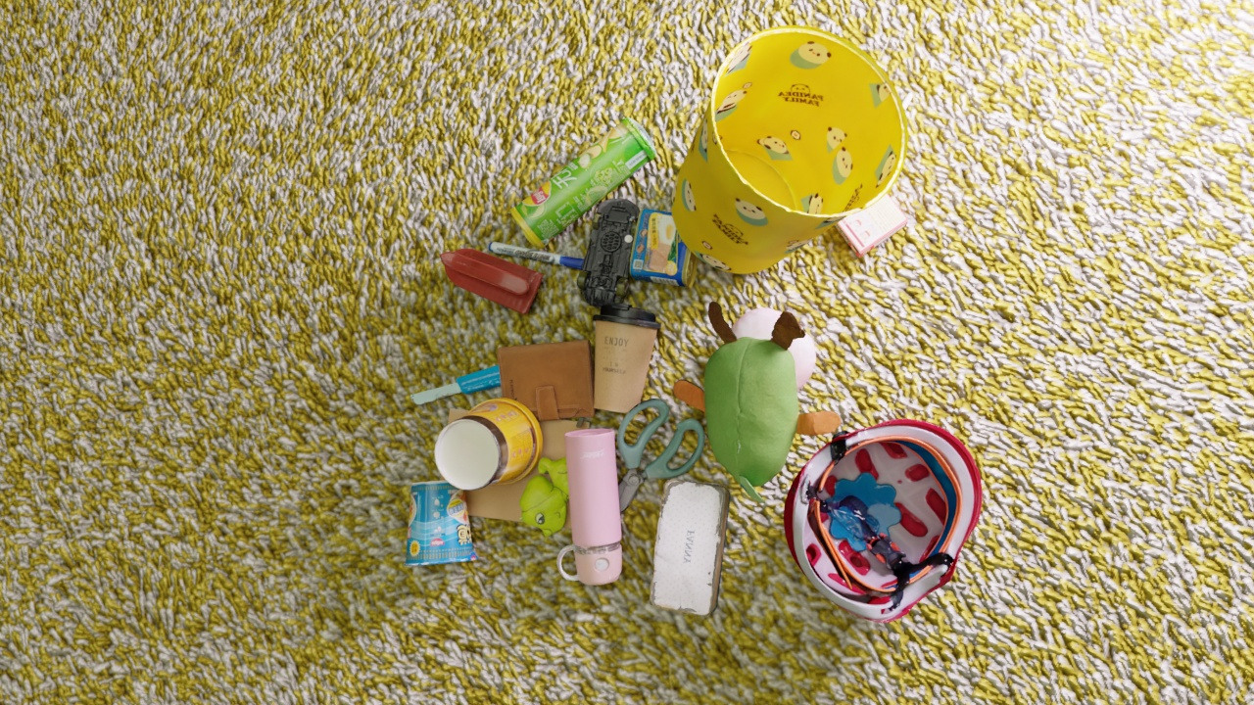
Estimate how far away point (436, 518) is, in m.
1.167
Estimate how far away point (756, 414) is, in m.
1.077
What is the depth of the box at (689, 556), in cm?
116.4
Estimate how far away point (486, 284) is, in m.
1.239
